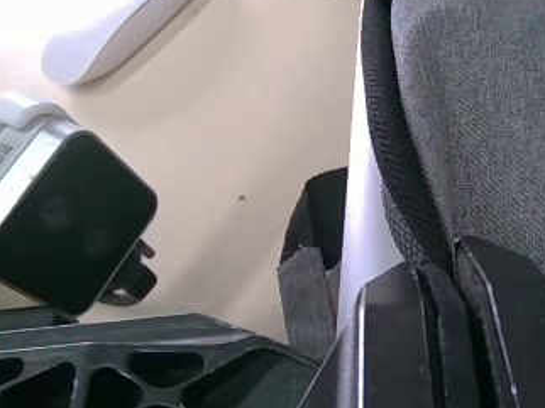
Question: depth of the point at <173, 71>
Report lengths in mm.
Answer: 367mm

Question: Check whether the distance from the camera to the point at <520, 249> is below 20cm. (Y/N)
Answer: Y

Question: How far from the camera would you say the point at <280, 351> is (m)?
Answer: 0.107m

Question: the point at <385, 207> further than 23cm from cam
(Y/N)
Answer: N

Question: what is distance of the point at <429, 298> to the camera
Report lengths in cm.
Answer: 7.4cm

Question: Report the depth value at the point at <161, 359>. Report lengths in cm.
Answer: 10.6cm

